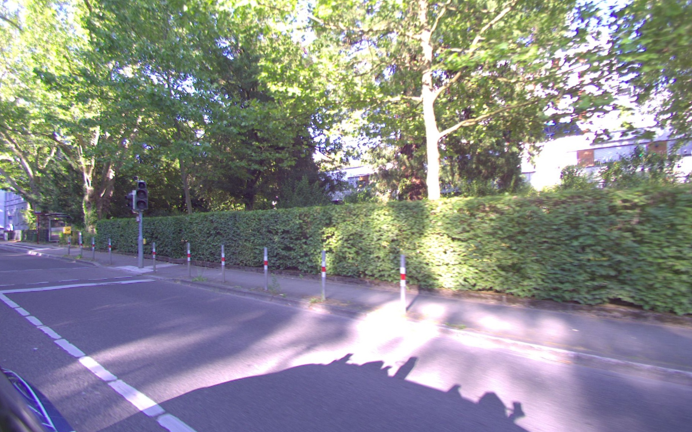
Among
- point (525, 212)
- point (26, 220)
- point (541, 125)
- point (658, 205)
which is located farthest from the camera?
point (26, 220)

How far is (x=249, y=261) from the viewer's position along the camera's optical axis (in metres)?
11.5

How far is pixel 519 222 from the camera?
281 inches

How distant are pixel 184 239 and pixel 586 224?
1370 cm

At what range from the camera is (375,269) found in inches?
333

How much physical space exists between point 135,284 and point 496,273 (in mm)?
9360

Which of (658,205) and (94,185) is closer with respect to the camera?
(658,205)

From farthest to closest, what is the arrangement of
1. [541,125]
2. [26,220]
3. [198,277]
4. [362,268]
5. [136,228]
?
[26,220] → [136,228] → [541,125] → [198,277] → [362,268]

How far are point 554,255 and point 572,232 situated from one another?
0.47 m

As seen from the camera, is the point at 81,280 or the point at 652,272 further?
the point at 81,280

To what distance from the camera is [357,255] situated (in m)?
8.98

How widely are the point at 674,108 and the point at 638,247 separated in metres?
13.6

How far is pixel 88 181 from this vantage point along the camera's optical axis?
2558cm

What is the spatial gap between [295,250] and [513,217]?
627 centimetres

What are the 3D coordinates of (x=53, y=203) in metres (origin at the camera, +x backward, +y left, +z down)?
(-27.85, 22.22, -0.94)

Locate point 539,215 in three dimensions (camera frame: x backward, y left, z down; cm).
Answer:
(-714, -362, -1)

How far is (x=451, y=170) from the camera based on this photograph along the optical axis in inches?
808

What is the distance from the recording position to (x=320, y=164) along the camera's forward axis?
1009 inches

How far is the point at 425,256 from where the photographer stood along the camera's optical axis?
25.1 ft

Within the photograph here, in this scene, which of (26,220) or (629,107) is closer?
(629,107)

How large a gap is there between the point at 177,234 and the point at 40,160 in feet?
101

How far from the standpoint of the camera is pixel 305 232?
9.91 metres

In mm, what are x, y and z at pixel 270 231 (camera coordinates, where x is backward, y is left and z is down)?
(-10726, 2186, 428)
